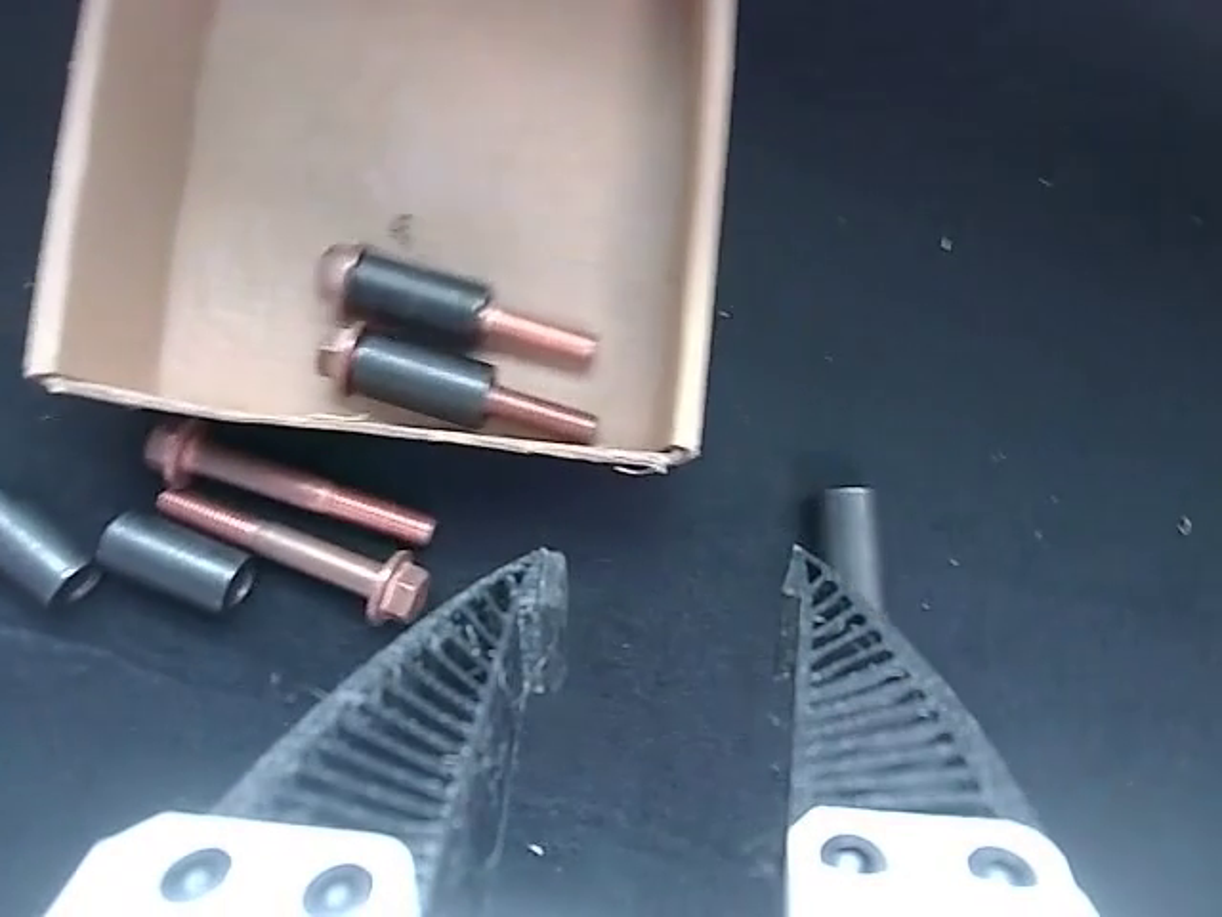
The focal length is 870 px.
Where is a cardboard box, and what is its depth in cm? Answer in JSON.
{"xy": [524, 144], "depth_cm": 25.6}
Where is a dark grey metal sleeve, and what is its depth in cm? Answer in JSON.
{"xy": [146, 549], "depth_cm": 23.8}
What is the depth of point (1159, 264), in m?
0.255
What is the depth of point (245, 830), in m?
0.079
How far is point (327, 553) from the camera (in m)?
0.237
